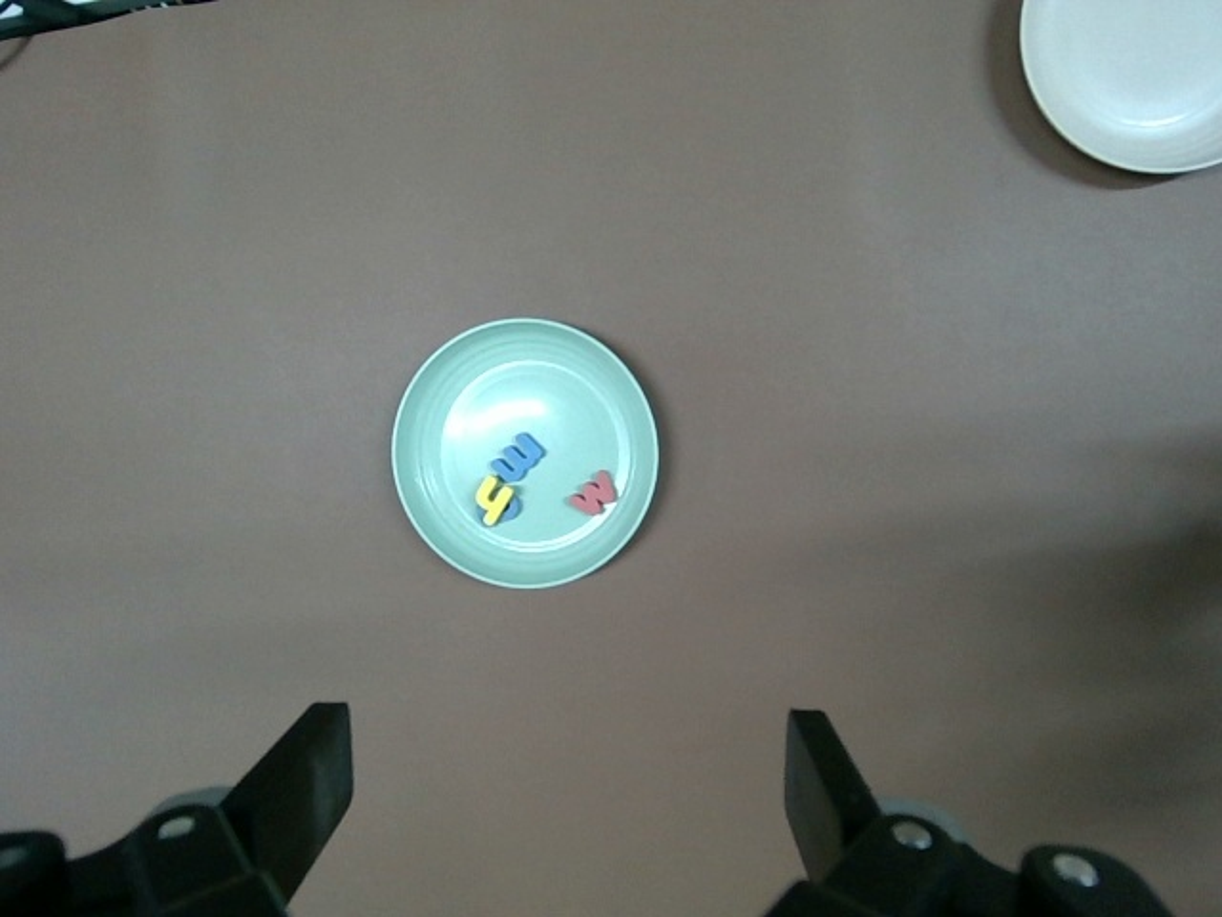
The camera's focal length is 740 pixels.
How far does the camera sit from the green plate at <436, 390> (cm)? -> 56.0 cm
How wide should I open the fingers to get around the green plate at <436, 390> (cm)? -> 20.0 cm
